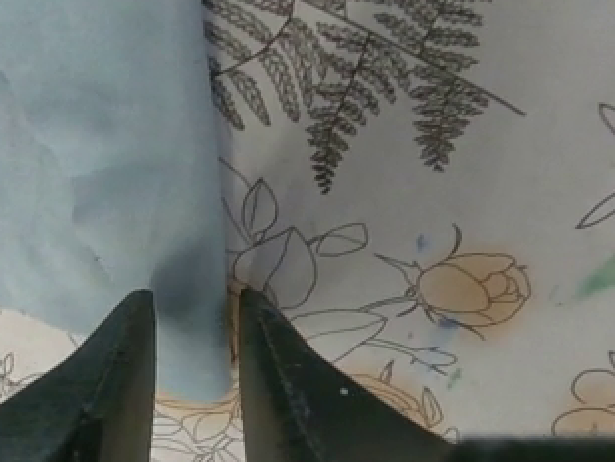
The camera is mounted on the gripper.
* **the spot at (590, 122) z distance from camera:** 5 in
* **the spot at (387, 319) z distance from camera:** 6 in
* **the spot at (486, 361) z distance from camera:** 6 in
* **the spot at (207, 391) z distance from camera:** 6 in
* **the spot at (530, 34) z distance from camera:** 5 in
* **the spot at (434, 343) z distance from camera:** 6 in
